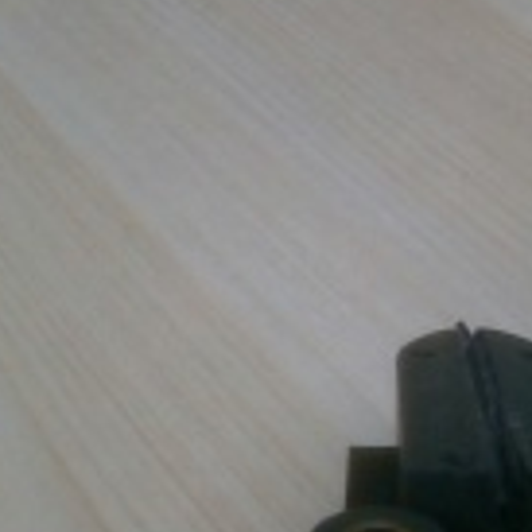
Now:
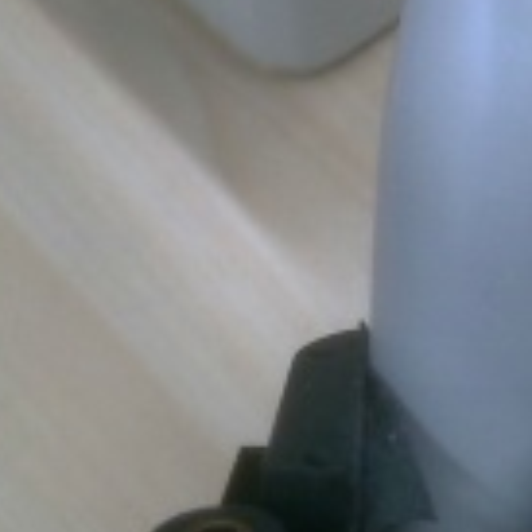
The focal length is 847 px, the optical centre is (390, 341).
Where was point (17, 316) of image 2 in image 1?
[390, 25]
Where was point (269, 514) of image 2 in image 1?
on the gripper
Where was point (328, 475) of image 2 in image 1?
on the gripper
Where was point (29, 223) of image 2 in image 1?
out of view
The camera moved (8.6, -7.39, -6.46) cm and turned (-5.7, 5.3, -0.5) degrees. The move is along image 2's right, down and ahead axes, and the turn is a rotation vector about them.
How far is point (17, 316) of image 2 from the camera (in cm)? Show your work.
Match in image 1: (390, 25)
Lens distortion: small
With the camera's turn undone = (390, 25) rotated by (5.7, -5.3, 0.5) degrees = (313, -77)
Parallax in y = -77 - 316 = -393 px
Pixels from centre = -77 - 341 = -418 px
Depth = (focal length * move down - pixels from centre * move ahead) / parallax = (847 * (-7.39) - (-418) * (-6.46)) / (-393) = (-6259.33 - 2700.28) / (-393) = -8959.61 / (-393) = 22.8 cm
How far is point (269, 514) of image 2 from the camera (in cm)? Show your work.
Match in image 1: it moves with the camera, so can't triangulate
Depth by eye ~ 7.3 cm
